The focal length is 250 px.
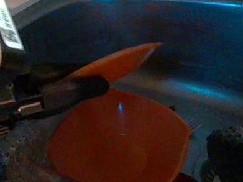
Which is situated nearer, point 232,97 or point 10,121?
point 10,121

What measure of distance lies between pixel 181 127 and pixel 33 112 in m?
0.270

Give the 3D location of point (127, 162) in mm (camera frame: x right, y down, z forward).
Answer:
(9, 108, 371)

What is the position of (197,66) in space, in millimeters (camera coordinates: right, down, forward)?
(137, -43, 465)

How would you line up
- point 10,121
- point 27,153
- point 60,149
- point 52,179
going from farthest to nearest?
point 60,149 > point 52,179 > point 10,121 > point 27,153

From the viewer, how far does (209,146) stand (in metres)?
0.100

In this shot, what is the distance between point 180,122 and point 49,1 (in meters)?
0.318

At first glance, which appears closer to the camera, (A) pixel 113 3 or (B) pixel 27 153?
(B) pixel 27 153

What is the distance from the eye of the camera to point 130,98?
1.385ft

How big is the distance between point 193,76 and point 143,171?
0.217 meters

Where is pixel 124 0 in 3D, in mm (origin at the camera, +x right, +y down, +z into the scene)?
(4, -159, 455)

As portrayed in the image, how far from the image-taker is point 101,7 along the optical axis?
468mm

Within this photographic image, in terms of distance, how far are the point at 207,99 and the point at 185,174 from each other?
0.155 m

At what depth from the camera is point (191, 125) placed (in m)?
0.441

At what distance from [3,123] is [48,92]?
31 millimetres

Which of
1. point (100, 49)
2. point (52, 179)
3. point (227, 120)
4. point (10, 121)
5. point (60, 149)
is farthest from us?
point (100, 49)

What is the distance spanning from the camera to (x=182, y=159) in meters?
0.325

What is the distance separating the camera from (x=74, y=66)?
0.165m

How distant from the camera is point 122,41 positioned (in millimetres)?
494

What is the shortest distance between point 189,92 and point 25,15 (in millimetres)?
325

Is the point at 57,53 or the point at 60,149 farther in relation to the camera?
the point at 57,53

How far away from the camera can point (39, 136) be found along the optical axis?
0.294 ft

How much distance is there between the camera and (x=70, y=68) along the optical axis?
0.163m
